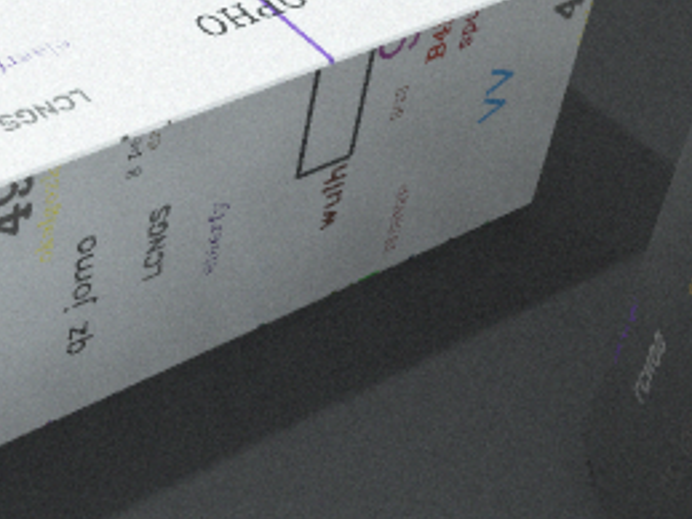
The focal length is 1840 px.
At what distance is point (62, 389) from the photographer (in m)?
0.38

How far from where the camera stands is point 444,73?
40.5 cm

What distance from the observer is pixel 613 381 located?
0.39 metres

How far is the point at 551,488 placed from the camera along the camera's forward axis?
0.40 metres

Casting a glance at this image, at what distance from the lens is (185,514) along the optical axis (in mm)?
377

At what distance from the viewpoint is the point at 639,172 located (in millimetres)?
486

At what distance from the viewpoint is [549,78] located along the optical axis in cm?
43.6
